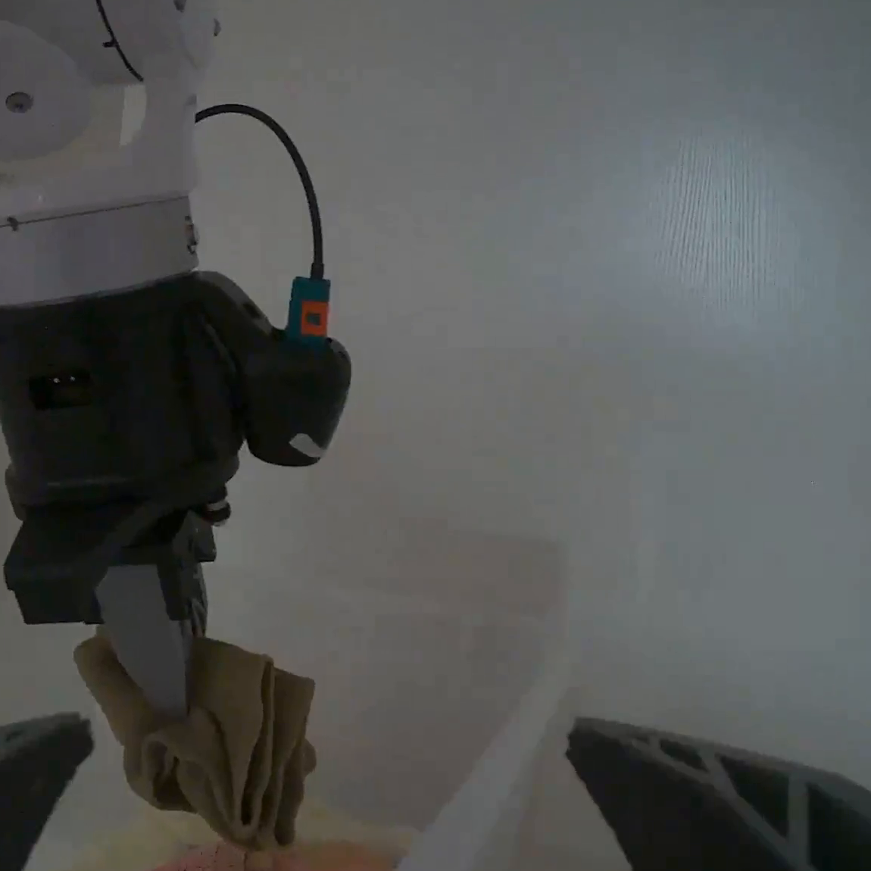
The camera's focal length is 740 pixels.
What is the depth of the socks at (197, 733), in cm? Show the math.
Physical span ≈ 9.0 cm
Edges: (97, 704), (315, 768)
Apparent span = √((315 - 97)² + (768 - 704)²) = 227 px
Depth = focal length × physical span / apparent span = 740 × 9.0 / 227 = 29.3 cm
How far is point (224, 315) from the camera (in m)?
0.222
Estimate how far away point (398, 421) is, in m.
0.643
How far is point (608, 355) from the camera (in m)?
0.566
